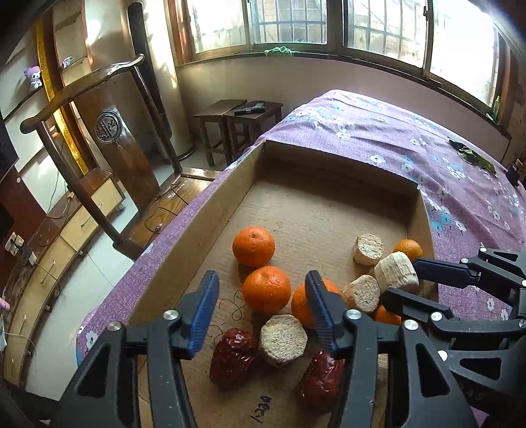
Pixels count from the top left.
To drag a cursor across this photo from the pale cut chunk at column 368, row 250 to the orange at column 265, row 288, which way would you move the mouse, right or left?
left
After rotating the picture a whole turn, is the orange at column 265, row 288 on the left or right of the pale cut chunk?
left
